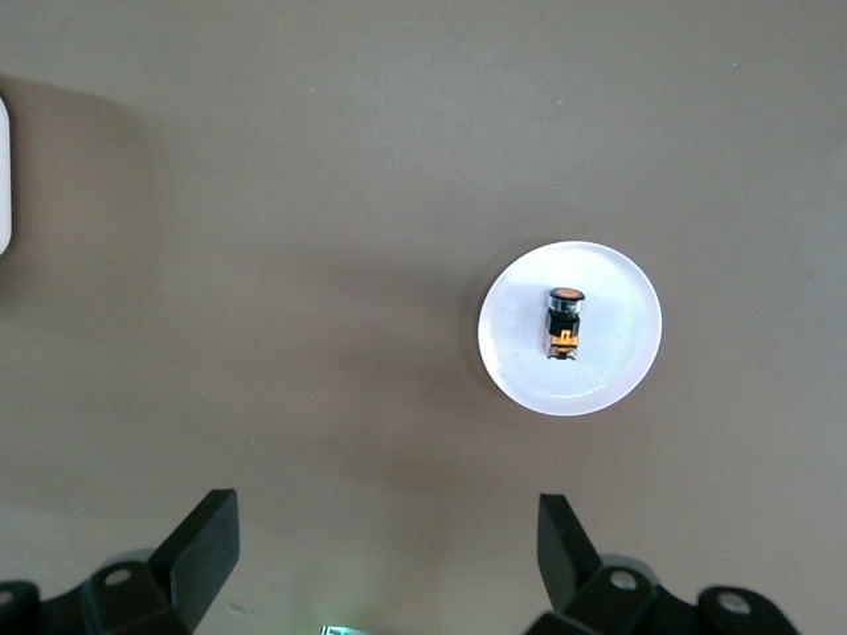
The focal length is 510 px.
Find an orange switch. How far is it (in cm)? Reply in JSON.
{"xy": [565, 322], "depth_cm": 50.3}
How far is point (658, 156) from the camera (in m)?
0.49
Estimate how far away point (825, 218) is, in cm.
49.8
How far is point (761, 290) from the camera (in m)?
0.52
